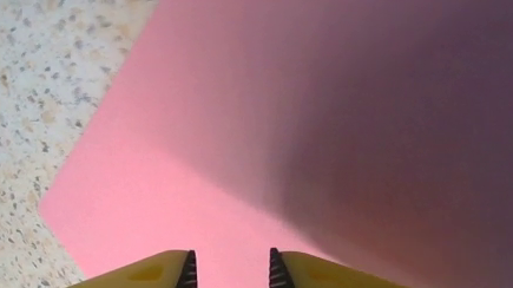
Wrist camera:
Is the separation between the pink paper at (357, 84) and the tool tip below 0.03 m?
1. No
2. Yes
1. No
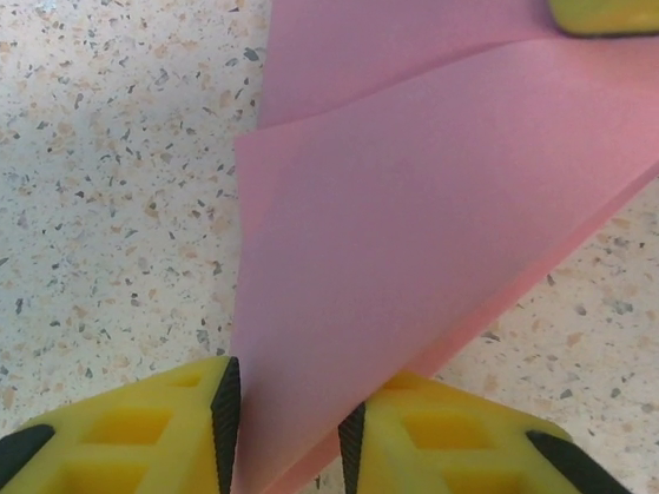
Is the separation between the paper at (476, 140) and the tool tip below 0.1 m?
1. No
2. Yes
2. Yes
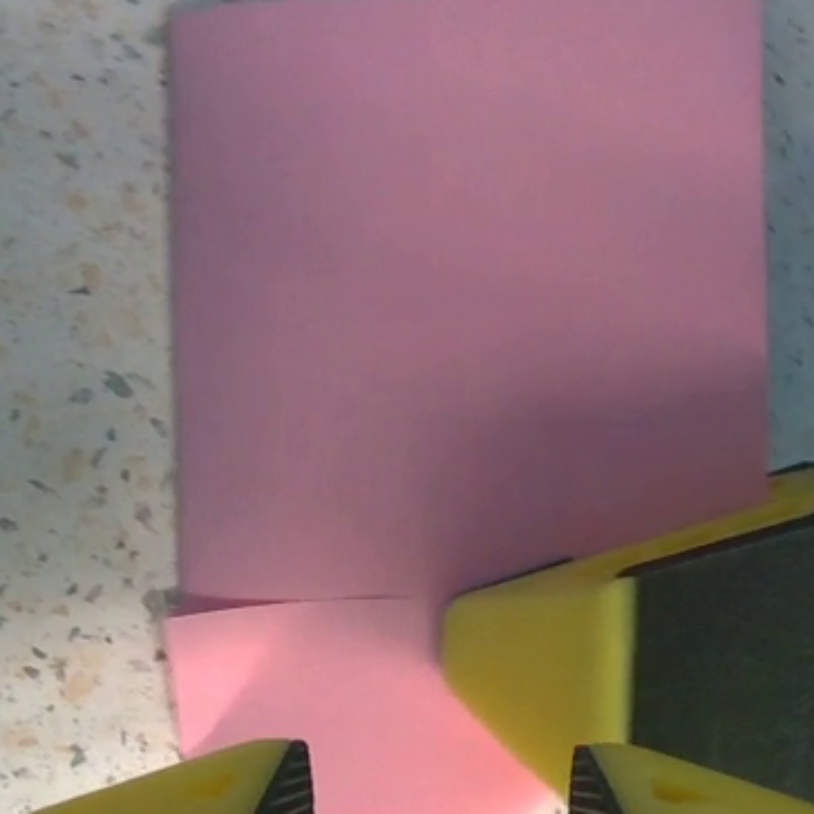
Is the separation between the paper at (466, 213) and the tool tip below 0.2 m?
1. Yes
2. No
1. Yes
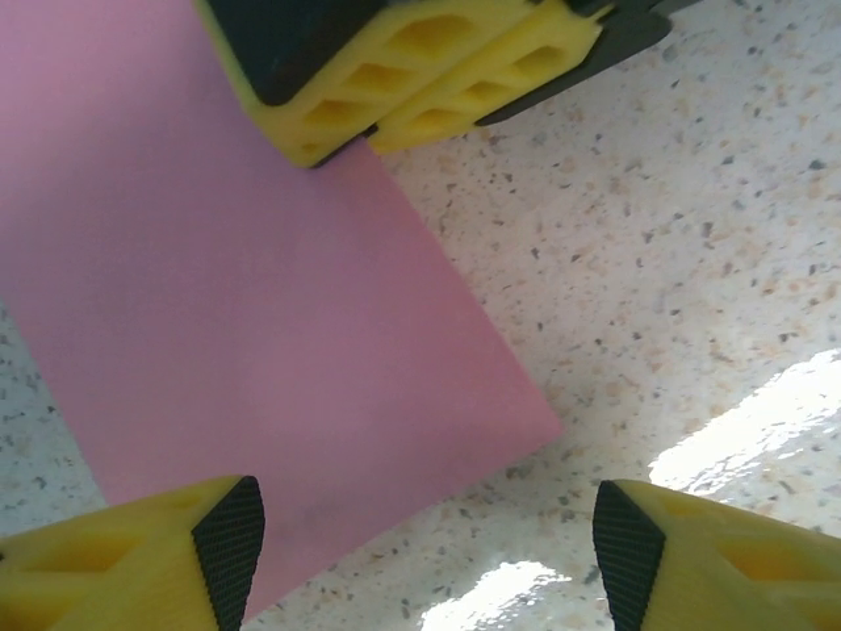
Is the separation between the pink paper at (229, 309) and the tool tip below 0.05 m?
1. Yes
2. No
2. No
